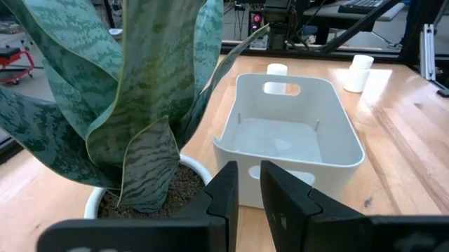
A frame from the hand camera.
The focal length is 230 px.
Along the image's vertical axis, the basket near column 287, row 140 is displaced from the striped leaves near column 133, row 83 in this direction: down.
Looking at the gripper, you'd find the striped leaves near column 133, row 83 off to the left in this shot.
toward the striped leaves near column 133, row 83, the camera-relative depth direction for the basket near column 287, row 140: closer
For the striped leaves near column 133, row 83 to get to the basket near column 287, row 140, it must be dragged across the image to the right.
